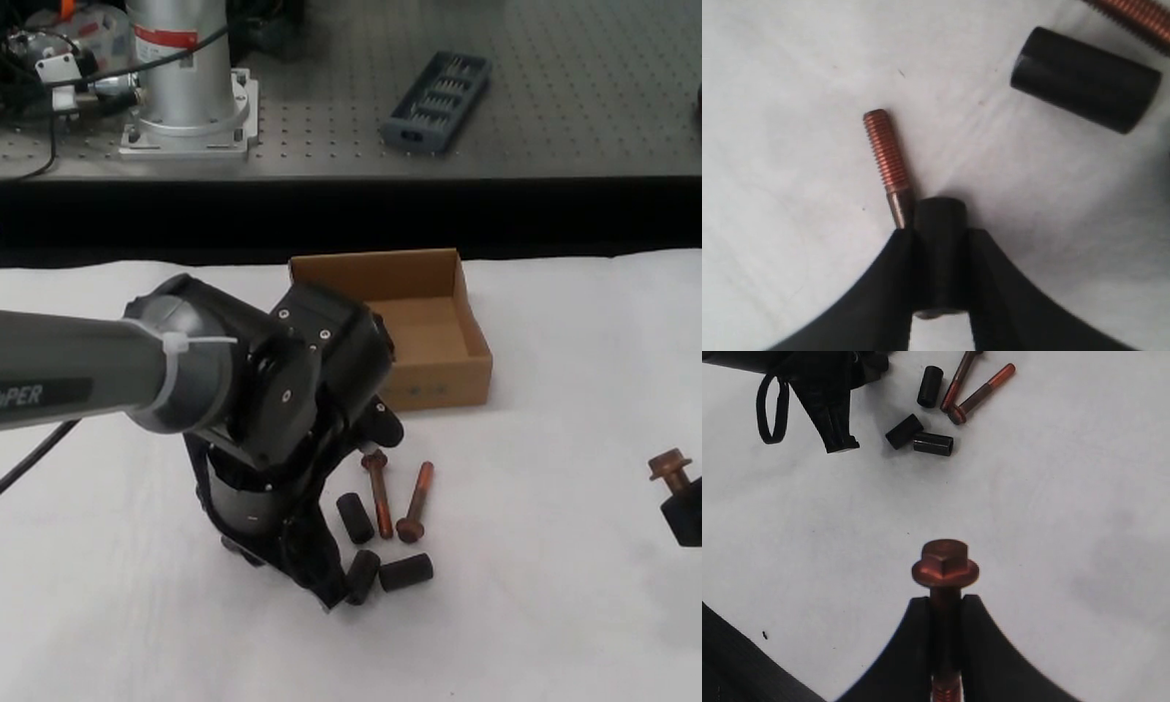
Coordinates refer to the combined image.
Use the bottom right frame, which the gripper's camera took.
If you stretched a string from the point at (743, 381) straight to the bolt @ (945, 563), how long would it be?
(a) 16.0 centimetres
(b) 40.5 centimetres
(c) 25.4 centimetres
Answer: b
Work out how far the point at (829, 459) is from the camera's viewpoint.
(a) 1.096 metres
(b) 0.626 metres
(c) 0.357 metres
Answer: c
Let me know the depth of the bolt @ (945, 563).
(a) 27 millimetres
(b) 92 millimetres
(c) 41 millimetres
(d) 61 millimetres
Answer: b
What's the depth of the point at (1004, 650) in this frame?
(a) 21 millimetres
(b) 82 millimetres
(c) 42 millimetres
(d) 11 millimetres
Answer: b
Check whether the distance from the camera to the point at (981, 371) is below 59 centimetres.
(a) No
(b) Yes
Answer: b
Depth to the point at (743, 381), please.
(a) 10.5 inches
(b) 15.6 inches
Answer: b
